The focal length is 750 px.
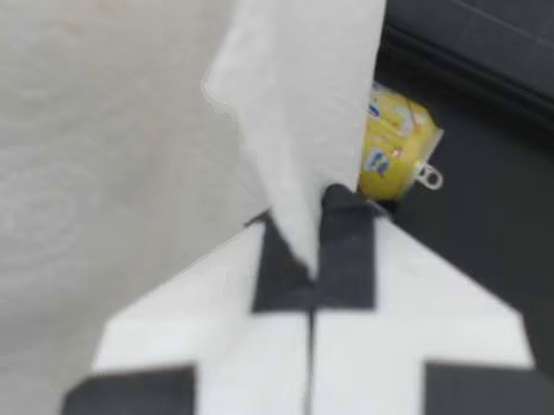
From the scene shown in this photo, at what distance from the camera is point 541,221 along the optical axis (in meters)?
0.497

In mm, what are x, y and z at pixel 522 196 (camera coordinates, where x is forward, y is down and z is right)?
(512, -7, 169)

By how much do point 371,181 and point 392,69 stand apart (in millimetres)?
179

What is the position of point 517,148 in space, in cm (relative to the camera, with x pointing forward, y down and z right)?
(55.4, -4.4, 17.9)

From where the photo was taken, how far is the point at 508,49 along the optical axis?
615 millimetres

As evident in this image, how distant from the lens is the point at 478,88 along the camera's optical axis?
59.8cm

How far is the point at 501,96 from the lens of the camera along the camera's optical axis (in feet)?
1.955

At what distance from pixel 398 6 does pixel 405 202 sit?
0.238 metres

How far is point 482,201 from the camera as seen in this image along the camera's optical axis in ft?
1.634

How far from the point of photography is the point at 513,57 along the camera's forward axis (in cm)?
61.6

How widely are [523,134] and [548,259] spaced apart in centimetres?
13.4

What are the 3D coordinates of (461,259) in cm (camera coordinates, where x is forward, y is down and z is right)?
(45.2, 3.2, 11.2)

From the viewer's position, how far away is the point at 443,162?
0.520m

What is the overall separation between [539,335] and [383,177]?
4.99 inches

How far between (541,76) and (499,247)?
21.2cm

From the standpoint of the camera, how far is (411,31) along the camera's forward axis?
0.634 metres

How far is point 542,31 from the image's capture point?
595mm

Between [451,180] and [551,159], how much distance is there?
9.9cm
